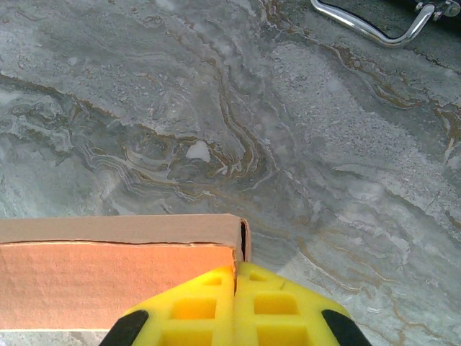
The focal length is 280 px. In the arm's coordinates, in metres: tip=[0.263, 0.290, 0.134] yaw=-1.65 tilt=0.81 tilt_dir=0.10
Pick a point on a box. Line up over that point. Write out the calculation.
Box: pixel (73, 272)
Where the gripper would land: (264, 277)
Offset right in the image ≈ -0.056 m
Offset up in the image ≈ 0.004 m
Image right, in the arm's axes = (cos(yaw), sin(yaw)) = (cos(-1.65), sin(-1.65)) = (-0.079, -0.997)
Image up, in the arm's axes = (-sin(yaw), cos(yaw)) = (0.997, -0.079)
Move = offset right · image right + offset up · image up = -0.056 · (-0.079, -0.997) + 0.004 · (0.997, -0.079) = (0.008, 0.056) m
New position = tip + move = (0.263, 0.290) + (0.008, 0.056) = (0.271, 0.346) m
Distance to move = √(0.008² + 0.056²) = 0.057 m
Already lined up (within 0.02 m)? 0.057 ≥ 0.02, so no
